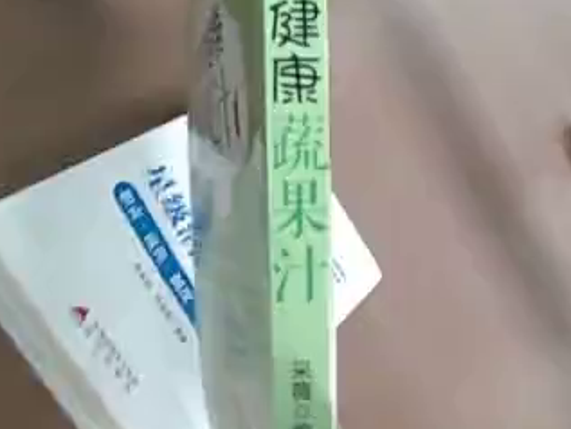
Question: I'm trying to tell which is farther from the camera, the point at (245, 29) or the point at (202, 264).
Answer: the point at (202, 264)

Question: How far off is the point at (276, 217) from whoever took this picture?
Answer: roughly 5.1 in

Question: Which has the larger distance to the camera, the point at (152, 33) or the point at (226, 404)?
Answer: the point at (152, 33)

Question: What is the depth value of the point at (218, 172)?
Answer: roughly 8.1 in

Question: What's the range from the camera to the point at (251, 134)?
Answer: roughly 5.6 in

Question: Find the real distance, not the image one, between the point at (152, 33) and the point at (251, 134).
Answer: roughly 15.2 in

